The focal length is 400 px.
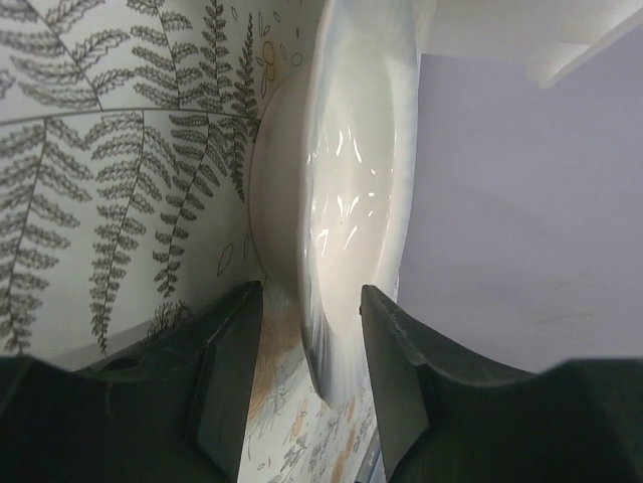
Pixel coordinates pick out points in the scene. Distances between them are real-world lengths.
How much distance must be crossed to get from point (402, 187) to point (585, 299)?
384 mm

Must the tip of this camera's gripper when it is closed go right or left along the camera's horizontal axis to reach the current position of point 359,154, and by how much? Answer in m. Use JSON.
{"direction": "right", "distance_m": 0.026}

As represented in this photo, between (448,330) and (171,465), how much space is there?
53.6cm

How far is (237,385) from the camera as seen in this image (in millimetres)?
107

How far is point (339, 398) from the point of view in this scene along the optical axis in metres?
0.15

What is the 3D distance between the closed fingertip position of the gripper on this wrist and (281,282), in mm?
12

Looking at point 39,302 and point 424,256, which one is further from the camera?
point 424,256

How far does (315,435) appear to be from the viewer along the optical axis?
25.9 centimetres

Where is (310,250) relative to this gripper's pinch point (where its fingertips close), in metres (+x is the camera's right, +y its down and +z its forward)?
(0.001, -0.017, -0.040)

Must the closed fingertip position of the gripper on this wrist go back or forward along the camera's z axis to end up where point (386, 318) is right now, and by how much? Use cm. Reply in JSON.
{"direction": "back", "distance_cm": 4.4}

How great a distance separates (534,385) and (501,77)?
1.712 feet

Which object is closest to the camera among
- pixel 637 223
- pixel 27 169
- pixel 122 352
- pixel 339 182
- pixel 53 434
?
pixel 53 434

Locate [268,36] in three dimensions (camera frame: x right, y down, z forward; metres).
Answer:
(-0.016, -0.075, 0.142)

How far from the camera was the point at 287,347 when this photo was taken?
0.20 m

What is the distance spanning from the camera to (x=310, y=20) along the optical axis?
0.561 ft

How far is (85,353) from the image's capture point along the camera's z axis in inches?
3.42

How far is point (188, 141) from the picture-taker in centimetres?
10.9

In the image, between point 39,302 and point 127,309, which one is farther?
point 127,309

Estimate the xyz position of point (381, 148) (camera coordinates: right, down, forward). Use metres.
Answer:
(0.038, -0.054, 0.218)

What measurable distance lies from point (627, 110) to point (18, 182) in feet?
1.82

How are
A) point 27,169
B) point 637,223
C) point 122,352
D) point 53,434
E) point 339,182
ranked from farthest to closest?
point 637,223
point 339,182
point 122,352
point 27,169
point 53,434

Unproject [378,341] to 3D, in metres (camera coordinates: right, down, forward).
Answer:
(0.018, 0.027, 0.112)

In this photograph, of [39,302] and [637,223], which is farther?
[637,223]

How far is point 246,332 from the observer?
0.12 metres

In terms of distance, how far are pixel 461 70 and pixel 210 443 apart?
0.52 meters

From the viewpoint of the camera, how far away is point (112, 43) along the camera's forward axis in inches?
3.28

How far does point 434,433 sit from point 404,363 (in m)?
0.02
